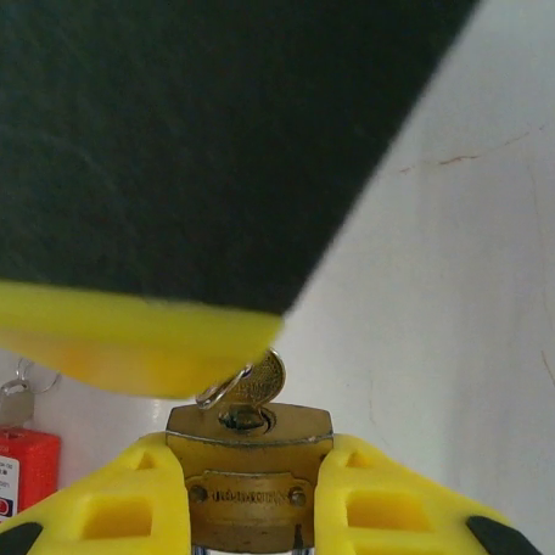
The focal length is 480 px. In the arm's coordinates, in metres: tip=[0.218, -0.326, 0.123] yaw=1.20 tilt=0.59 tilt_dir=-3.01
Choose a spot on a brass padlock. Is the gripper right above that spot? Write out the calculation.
Brass padlock: at (248, 499)
Going straight down, the gripper lands at: (254, 469)
Offset right in the image ≈ 0.004 m
Offset up in the image ≈ -0.001 m
Image right, in the arm's axes = (cos(yaw), sin(yaw)) = (cos(1.20), sin(1.20)) = (0.362, 0.932)
Image up, in the arm's axes = (-sin(yaw), cos(yaw)) = (-0.932, 0.362)
Move = offset right × image right + offset up × image up = 0.004 × (0.362, 0.932) + (-0.001) × (-0.932, 0.362) = (0.002, 0.003) m
Target = tip + move = (0.218, -0.326) + (0.002, 0.003) = (0.220, -0.323) m
Distance to move = √(0.002² + 0.003²) = 0.004 m
Lined up (within 0.02 m)? 0.004 < 0.02, so yes
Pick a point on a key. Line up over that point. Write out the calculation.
Key: at (261, 379)
Going straight down, the gripper lands at: (254, 469)
Offset right in the image ≈ 0.003 m
Offset up in the image ≈ 0.018 m
Image right, in the arm's axes = (cos(yaw), sin(yaw)) = (cos(1.20), sin(1.20)) = (0.362, 0.932)
Image up, in the arm's axes = (-sin(yaw), cos(yaw)) = (-0.932, 0.362)
Move = offset right × image right + offset up × image up = 0.003 × (0.362, 0.932) + 0.018 × (-0.932, 0.362) = (-0.016, 0.009) m
Target = tip + move = (0.218, -0.326) + (-0.016, 0.009) = (0.202, -0.317) m
Distance to move = √((-0.016)² + 0.009²) = 0.018 m
Lined up to begin with (within 0.02 m)? 0.018 < 0.02, so yes
